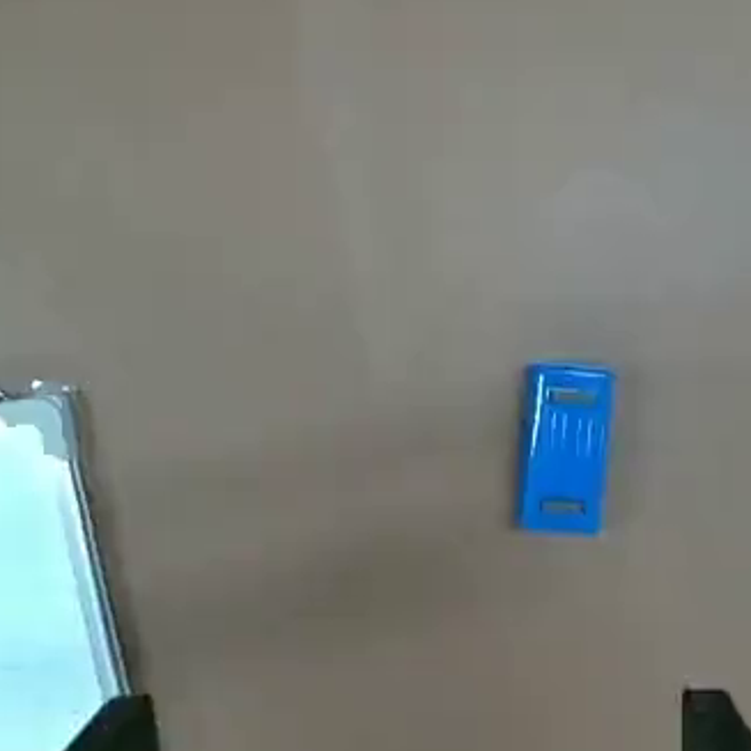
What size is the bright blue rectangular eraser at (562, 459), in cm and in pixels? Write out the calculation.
Real span ~ 10.8 cm
Opposite edges: (557, 530), (571, 363)
Apparent span = sqrt((571 - 557)**2 + (530 - 363)**2) = 168 px
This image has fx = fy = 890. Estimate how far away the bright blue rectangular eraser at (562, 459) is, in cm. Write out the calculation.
Depth = focal length * real span / apparent span = 890 * 10.8 / 168 = 57.2 cm
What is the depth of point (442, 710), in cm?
62.1
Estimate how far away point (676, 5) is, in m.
0.57
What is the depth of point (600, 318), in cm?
59.4
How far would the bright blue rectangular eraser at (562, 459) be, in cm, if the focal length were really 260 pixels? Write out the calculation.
Depth = focal length * real span / apparent span = 260 * 10.8 / 168 = 16.7 cm
